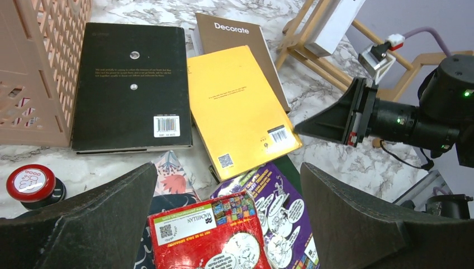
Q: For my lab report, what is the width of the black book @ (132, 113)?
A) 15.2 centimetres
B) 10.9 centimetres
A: A
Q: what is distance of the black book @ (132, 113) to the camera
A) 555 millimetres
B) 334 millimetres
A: B
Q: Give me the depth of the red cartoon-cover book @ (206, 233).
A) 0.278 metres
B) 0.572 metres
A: A
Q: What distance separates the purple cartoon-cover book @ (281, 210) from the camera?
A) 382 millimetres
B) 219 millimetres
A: A
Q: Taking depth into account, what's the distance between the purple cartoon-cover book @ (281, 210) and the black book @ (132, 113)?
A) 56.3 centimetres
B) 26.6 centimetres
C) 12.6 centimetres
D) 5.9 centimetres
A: B
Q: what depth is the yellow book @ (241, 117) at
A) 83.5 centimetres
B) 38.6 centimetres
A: B
